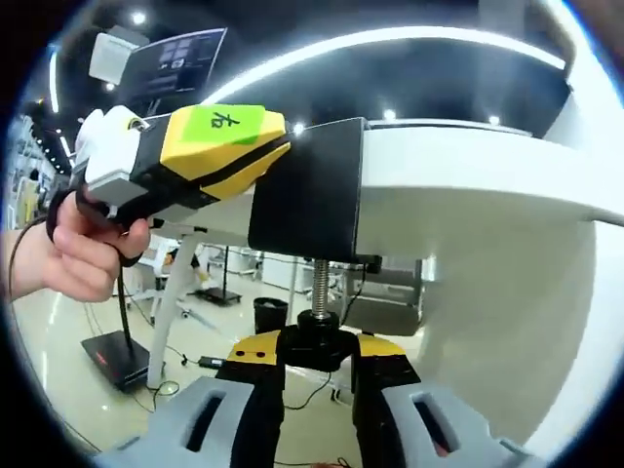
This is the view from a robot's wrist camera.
Question: Please tell me whether the spot at 223,112 or the spot at 306,91 is farther from the camera.
Answer: Measured from the camera, the farther of the spot at 223,112 and the spot at 306,91 is the spot at 306,91.

Question: Checking: how far is the spot at 334,87 from my camera right now?
Answer: The photo places the spot at 334,87 at a depth of 7.7 ft.

Question: distance from camera to the spot at 267,64?
Answer: The spot at 267,64 sits 5.2 ft from the camera.

